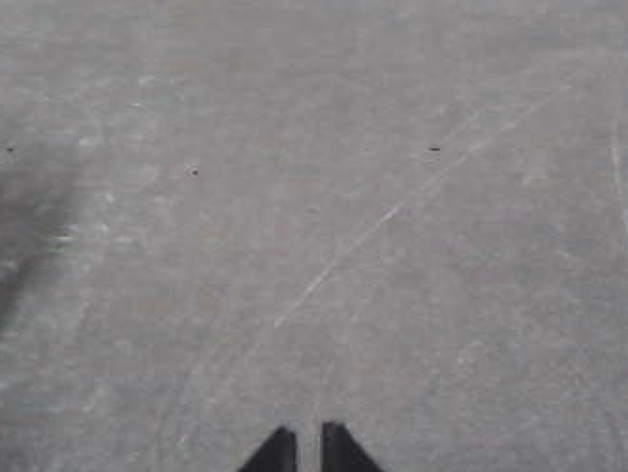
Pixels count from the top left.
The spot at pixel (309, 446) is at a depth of 274 millimetres.
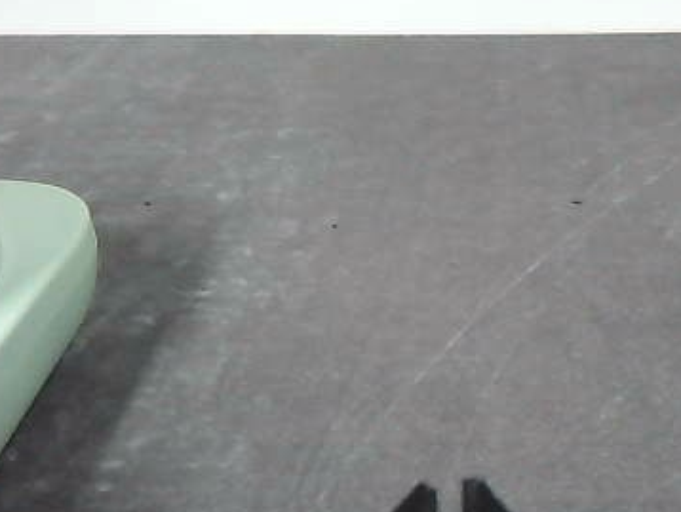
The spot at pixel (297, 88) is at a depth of 597 millimetres.
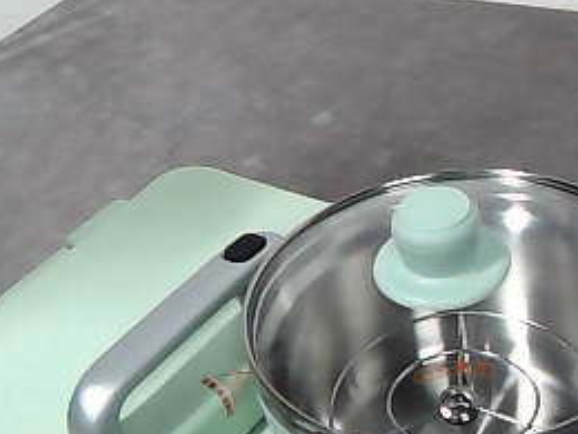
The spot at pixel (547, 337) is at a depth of 405 millimetres.
